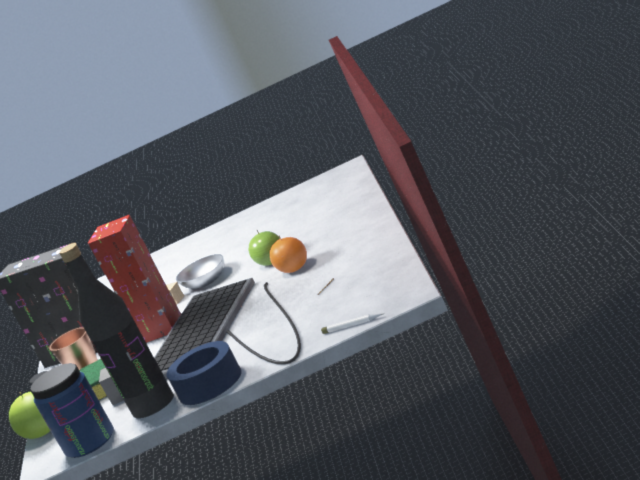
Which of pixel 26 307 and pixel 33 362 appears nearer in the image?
pixel 26 307

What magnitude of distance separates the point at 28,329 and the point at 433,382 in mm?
1154

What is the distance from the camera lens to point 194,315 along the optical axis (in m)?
2.65

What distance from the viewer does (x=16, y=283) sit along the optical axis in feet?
8.93

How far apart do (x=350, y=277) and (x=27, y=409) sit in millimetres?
587

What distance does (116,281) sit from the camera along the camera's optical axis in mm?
2641

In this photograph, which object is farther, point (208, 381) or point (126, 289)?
point (126, 289)

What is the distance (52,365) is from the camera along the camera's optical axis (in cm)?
278.7

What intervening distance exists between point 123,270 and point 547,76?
2.98m

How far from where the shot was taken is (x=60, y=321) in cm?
273.6

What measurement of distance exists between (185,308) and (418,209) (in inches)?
18.92

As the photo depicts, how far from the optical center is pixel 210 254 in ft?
9.77

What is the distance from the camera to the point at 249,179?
18.820ft

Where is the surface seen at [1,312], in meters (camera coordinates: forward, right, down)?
(5.571, -1.199, 0.273)

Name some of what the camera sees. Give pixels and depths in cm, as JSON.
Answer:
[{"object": "jar", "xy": [71, 410], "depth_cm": 232.0}, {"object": "bowl", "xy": [201, 272], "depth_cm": 287.2}]

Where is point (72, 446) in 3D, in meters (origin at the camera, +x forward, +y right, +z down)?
(2.342, -0.392, 0.327)

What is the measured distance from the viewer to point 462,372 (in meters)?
3.54

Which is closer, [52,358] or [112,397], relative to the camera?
[112,397]
